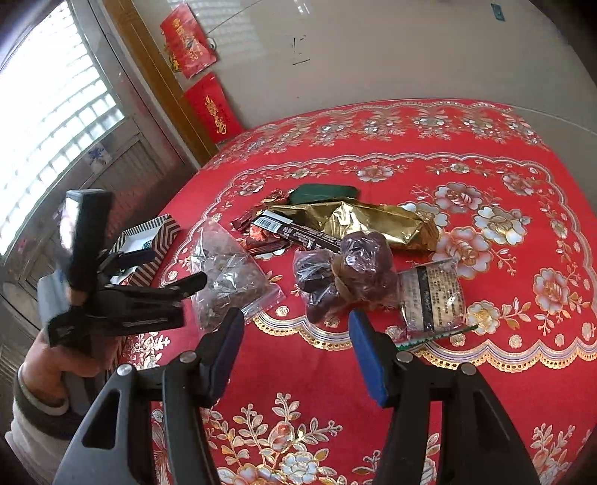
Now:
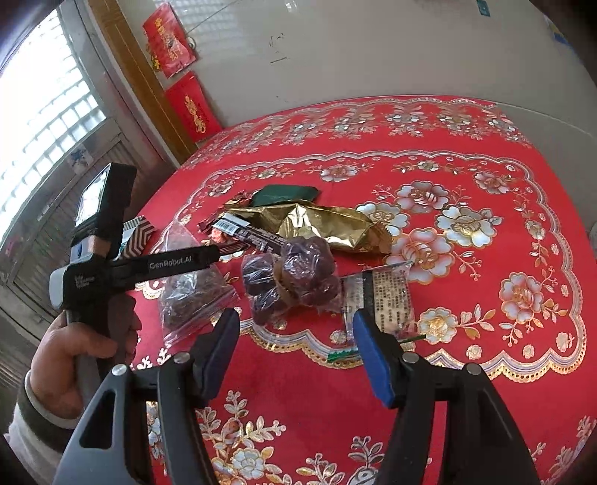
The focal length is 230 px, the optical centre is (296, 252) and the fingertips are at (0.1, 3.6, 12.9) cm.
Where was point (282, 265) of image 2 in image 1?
[343, 260]
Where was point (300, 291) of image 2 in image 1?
[362, 286]
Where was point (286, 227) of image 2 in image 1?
[332, 224]
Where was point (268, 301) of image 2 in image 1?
[325, 297]
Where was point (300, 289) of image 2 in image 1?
[361, 284]
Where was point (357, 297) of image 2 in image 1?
[413, 292]
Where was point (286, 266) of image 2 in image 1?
[347, 261]
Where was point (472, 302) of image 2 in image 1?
[511, 295]
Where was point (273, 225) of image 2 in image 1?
[318, 222]
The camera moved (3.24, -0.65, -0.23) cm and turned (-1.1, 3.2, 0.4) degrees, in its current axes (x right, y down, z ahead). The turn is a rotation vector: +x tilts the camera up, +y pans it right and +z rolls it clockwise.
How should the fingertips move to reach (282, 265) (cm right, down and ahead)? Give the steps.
Same point in image 1: (343, 260)
Lens distortion: small
With the camera's turn undone = (343, 260) rotated by (1.1, -3.2, -0.4) degrees = (330, 255)
Disparity in x = 330 - 282 = 48 px
Pixels from centre = 330 - 296 = 34 px
Depth = (focal length * move right - pixels from centre * move ahead) / disparity = (230 * 3.24 - 34 * (-0.23)) / 48 = (745.2 - (-7.82)) / 48 = 753.02 / 48 = 15.7 cm
Right of the camera = (x - centre x) * depth / focal length = (282 - 296) * 15.7 / 230 = -1.0 cm
Down from the camera = (y - centre y) * depth / focal length = (265 - 252) * 15.7 / 230 = 0.9 cm
From the fingertips = (right, down, depth) - fingertips = (-1.0, 0.9, 15.7) - (0.1, 3.6, 12.9) = (-1.1, -2.7, 2.8) cm
Between the fingers? no
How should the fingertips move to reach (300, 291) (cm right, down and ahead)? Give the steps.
Same point in image 1: (362, 286)
Lens distortion: small
With the camera's turn undone = (362, 286) rotated by (1.1, -3.2, -0.4) degrees = (348, 281)
Disparity in x = 348 - 300 = 48 px
Pixels from centre = 348 - 296 = 52 px
Depth = (focal length * move right - pixels from centre * move ahead) / disparity = (230 * 3.24 - 52 * (-0.23)) / 48 = (745.2 - (-11.96)) / 48 = 757.16 / 48 = 15.8 cm
Right of the camera = (x - centre x) * depth / focal length = (300 - 296) * 15.8 / 230 = 0.3 cm
Down from the camera = (y - centre y) * depth / focal length = (291 - 252) * 15.8 / 230 = 2.7 cm
From the fingertips = (right, down, depth) - fingertips = (0.3, 2.7, 15.8) - (0.1, 3.6, 12.9) = (0.2, -0.9, 2.9) cm
Between the fingers? no
